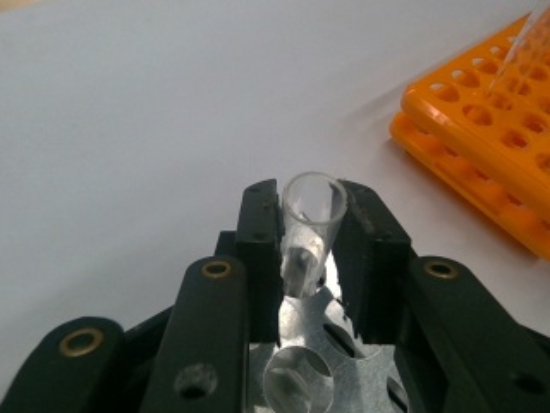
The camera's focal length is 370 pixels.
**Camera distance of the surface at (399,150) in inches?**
The surface at (399,150) appears at a camera distance of 10.0 inches.

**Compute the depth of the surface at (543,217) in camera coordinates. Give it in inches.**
The surface at (543,217) appears at a camera distance of 7.3 inches.

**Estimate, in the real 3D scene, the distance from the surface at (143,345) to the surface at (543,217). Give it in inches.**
The 3D distance between the surface at (143,345) and the surface at (543,217) comes to 7.8 inches.

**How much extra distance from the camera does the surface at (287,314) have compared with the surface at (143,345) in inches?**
The distance from the camera to the surface at (287,314) minus the distance to the surface at (143,345) comes out to 1.0 inches.

